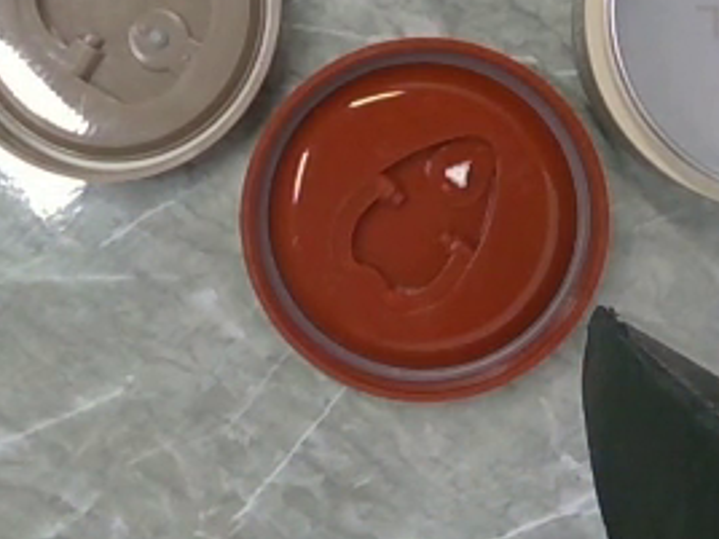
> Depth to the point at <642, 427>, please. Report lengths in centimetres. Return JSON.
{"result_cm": 12.3}
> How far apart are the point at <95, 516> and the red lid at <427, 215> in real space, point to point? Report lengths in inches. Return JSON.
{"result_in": 6.2}
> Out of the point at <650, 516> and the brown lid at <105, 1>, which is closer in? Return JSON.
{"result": "point at <650, 516>"}
